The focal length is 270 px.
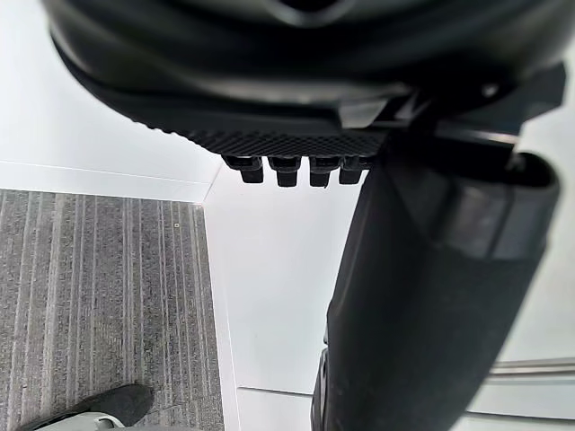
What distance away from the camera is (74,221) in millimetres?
548

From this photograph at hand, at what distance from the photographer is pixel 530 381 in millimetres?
129

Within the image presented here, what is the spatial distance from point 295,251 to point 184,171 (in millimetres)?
377

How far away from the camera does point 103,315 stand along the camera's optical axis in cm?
51.4

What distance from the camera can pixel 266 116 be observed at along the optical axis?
5.5cm

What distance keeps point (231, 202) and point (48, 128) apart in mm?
299

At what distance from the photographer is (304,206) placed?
1.021 feet

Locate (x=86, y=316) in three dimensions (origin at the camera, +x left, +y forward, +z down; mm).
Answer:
(397, 501, 166)

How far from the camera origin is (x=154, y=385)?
51.3cm

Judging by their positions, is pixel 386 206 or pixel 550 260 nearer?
pixel 386 206

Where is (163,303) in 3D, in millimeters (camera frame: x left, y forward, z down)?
(289, 573, 163)

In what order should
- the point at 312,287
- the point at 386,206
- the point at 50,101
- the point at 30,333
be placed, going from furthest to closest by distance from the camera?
the point at 30,333 > the point at 50,101 > the point at 312,287 > the point at 386,206

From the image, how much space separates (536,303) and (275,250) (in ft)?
0.92

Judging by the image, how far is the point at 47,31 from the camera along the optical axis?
300 millimetres

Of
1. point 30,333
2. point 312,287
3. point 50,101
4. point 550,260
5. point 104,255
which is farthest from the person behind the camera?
point 104,255

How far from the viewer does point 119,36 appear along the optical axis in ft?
0.15

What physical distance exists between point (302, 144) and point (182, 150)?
51.9cm

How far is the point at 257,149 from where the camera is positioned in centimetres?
7.5

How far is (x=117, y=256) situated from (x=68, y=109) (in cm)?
28.9

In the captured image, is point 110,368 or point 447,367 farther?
point 110,368

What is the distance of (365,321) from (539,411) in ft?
0.46

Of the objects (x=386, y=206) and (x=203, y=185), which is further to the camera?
(x=203, y=185)

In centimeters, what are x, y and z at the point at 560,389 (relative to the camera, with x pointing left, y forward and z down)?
(-12.2, 12.4, 7.6)
